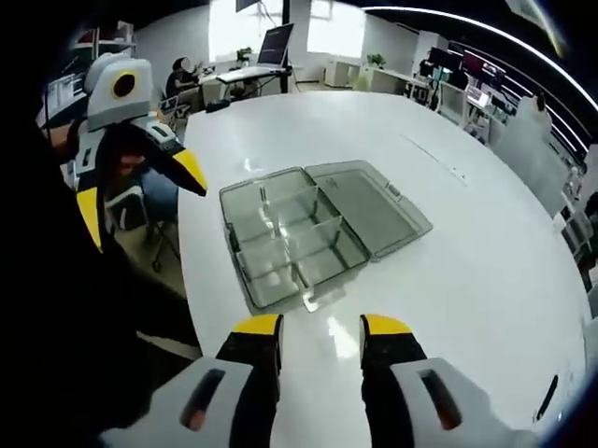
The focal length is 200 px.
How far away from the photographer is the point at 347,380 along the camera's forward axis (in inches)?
5.73

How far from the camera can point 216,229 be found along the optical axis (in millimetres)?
247

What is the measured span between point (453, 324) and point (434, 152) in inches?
18.37

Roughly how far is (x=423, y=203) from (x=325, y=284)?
9.70 inches

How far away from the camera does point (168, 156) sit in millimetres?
132

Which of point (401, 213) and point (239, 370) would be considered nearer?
point (239, 370)

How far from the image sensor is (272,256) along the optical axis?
0.656 feet

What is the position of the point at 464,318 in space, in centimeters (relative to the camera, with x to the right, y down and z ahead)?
(19.5, 11.9, 18.1)

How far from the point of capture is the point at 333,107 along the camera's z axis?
598 mm

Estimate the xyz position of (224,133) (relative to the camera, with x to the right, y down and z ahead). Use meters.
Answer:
(-0.239, -0.252, 0.440)

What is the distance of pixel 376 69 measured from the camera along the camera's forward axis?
283.3 centimetres

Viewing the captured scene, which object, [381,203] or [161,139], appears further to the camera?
[381,203]

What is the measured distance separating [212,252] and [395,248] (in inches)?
8.64

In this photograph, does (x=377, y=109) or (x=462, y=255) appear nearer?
(x=462, y=255)

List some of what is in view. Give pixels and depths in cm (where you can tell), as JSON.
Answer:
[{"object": "broad white tabletop", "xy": [467, 261], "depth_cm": 23.7}, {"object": "clear smoky-grey plastic compartment box", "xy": [290, 243]}]

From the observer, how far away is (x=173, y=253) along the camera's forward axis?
103.8 centimetres

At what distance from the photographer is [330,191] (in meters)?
0.266

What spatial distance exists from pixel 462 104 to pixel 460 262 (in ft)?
6.862
